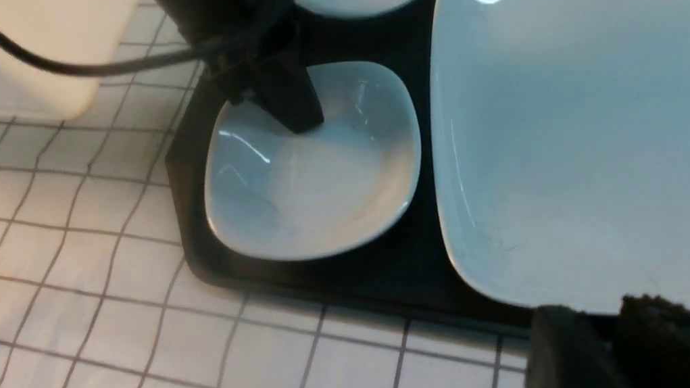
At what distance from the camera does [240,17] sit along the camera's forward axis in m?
0.32

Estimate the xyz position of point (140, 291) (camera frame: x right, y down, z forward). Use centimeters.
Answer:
(-12.7, 6.1, 38.9)

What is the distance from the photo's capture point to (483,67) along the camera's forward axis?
38.7 cm

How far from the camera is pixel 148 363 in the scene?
36.7 centimetres

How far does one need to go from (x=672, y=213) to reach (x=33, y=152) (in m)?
0.43

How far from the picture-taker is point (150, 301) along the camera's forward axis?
1.261ft

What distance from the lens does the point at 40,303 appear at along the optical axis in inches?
16.04

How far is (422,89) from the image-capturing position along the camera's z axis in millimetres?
396

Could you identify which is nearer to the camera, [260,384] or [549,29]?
[260,384]

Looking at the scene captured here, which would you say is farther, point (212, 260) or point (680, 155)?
point (212, 260)

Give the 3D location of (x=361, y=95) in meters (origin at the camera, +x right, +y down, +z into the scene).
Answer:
(0.011, -0.064, 0.395)

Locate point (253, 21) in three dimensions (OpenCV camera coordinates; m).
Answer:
(-0.047, -0.089, 0.319)

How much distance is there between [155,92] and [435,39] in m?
0.21

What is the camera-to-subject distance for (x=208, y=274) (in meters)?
0.37

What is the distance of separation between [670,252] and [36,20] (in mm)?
408

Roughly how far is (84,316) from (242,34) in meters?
0.21

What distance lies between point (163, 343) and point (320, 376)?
0.330ft

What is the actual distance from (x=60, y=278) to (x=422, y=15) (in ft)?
0.98

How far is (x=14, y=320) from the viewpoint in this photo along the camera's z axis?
0.41m

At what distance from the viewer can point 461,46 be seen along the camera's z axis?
393 millimetres
